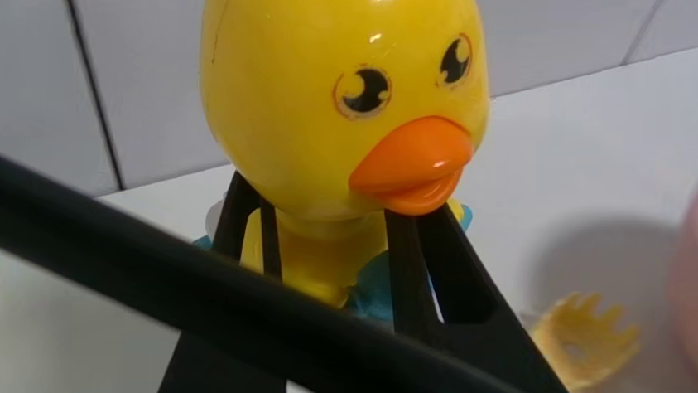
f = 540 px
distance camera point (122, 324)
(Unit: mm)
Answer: 257
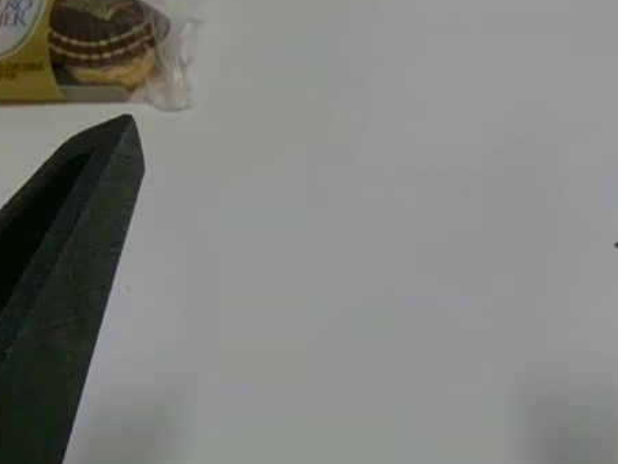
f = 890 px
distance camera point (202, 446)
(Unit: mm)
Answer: 218
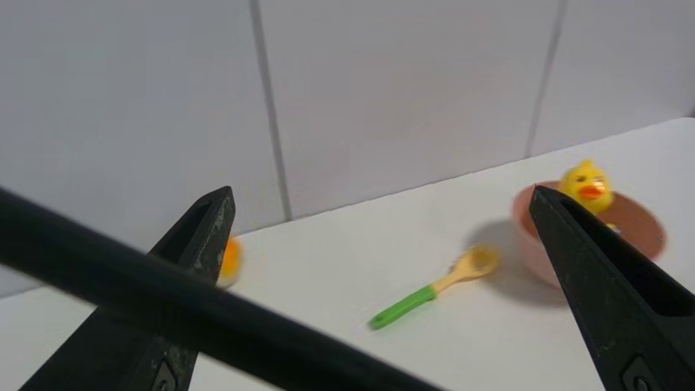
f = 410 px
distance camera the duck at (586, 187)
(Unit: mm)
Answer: 413
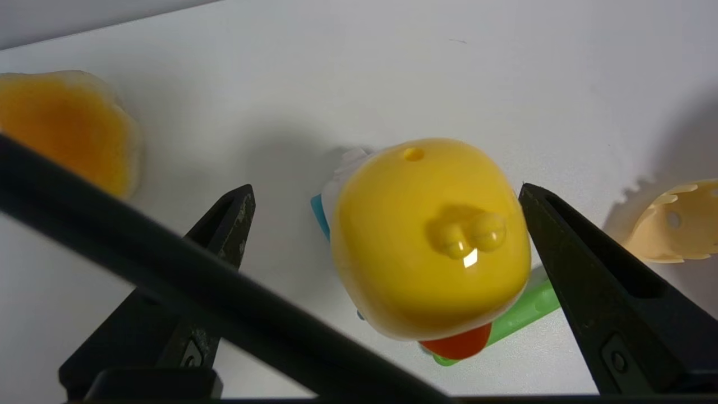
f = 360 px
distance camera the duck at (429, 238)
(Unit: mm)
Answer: 72
